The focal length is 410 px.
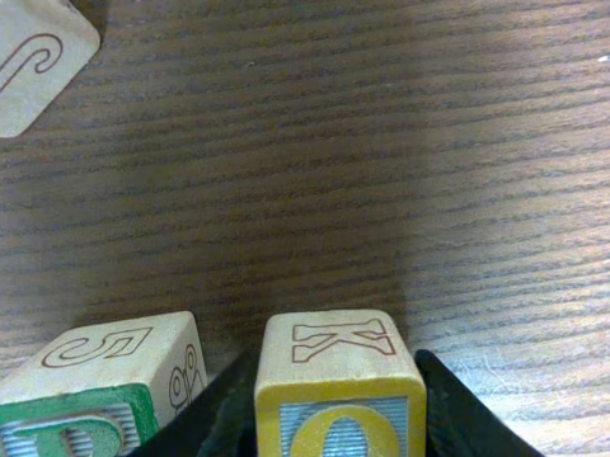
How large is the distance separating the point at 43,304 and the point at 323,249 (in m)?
0.065

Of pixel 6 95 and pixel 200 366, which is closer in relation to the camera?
pixel 6 95

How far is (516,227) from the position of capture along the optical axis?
9.6 cm

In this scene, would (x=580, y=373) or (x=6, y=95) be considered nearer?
(x=6, y=95)

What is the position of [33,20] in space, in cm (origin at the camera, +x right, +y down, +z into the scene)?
(-4.2, -3.2, 6.7)

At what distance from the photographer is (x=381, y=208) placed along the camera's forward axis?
0.095m

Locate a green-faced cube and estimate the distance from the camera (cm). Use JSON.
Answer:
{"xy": [88, 394], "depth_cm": 6.9}

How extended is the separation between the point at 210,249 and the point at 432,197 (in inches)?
2.07

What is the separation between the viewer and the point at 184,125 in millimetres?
91

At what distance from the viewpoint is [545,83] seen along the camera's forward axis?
9.0 centimetres

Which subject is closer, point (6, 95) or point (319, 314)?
point (6, 95)

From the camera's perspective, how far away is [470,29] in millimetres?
87

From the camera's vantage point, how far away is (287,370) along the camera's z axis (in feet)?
0.242

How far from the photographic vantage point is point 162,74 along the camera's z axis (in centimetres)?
8.8

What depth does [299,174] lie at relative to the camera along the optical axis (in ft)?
0.305

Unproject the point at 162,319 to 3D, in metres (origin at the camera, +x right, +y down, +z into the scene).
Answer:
(-0.032, 0.021, 0.096)

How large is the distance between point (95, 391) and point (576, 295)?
10.8 cm
